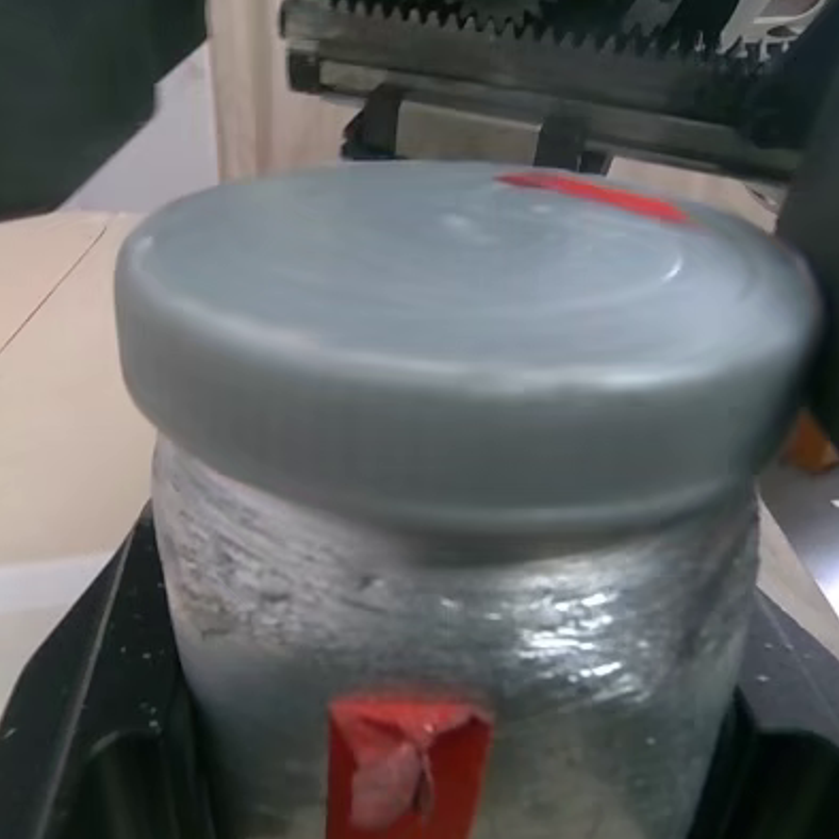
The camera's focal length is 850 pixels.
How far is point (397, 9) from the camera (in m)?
0.111
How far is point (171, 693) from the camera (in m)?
0.062
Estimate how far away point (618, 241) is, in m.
0.062
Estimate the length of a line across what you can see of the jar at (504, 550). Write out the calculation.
Real span ≈ 4.3 cm
Edges: (159, 538), (755, 559)
Span in the image = √((755 − 159)² + (559 − 538)²) = 596 px
